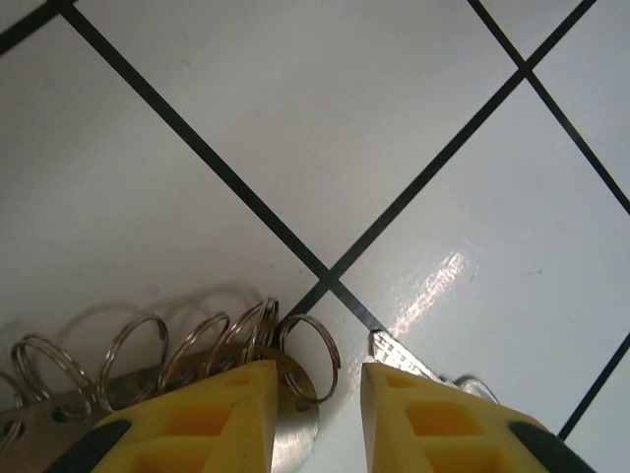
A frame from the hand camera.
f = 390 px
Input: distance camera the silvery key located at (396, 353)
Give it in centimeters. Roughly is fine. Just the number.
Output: 12
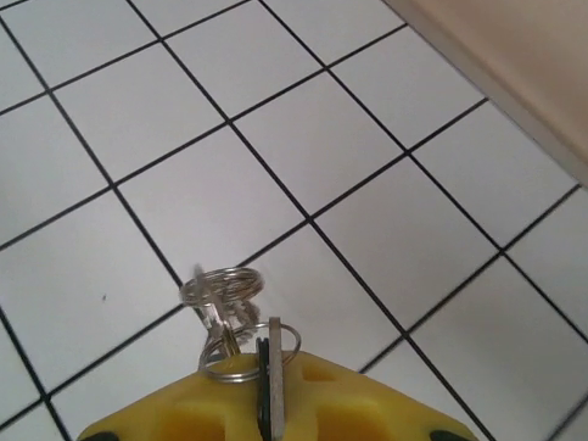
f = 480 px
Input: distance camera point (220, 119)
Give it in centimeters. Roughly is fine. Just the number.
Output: 37
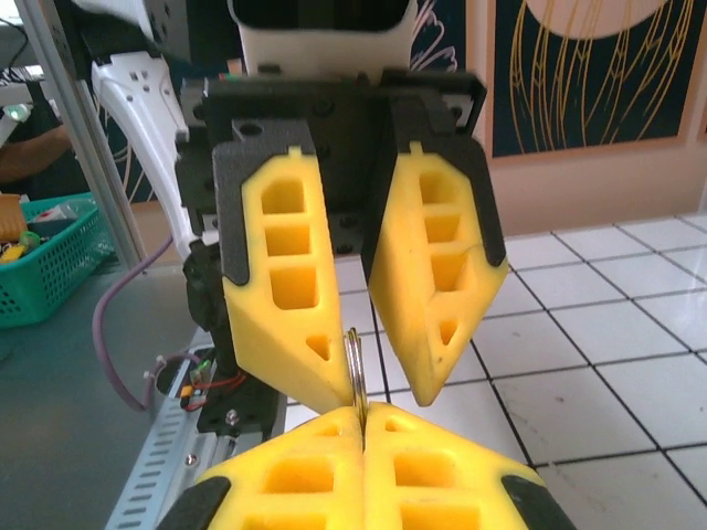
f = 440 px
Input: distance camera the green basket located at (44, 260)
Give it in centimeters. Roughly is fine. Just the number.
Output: 60
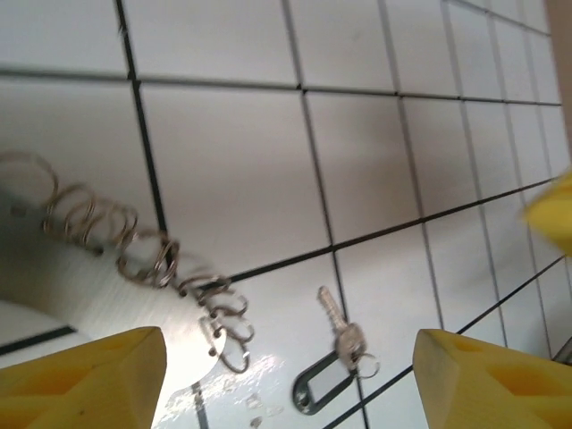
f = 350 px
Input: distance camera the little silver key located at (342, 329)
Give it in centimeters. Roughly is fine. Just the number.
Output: 22
